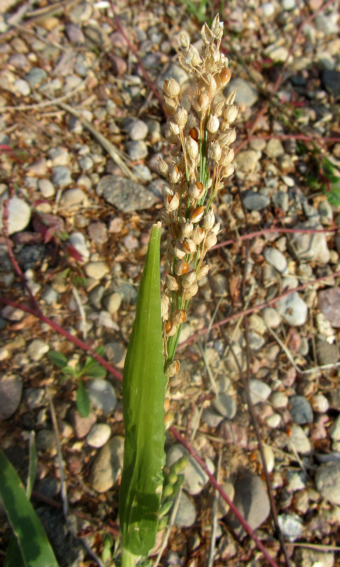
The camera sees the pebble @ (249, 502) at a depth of 155 mm.
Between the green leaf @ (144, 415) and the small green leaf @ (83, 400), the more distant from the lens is the small green leaf.
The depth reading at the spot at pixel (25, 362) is 160 mm.
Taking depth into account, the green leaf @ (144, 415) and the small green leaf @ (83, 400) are 53 mm apart.
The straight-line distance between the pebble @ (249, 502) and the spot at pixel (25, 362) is 90 mm.
